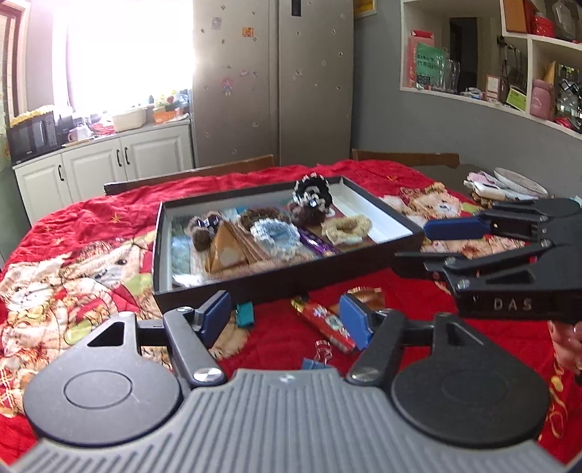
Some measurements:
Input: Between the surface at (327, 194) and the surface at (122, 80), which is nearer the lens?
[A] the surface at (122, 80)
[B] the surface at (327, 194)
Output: [B]
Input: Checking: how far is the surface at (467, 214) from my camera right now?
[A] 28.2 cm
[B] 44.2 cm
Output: [B]
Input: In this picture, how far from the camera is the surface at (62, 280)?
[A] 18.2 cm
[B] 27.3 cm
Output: [B]
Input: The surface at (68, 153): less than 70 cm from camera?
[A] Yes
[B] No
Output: [B]
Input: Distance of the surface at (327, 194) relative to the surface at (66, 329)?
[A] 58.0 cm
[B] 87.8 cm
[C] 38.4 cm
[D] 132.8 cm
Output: [C]
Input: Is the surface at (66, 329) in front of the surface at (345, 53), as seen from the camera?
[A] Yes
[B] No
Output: [A]
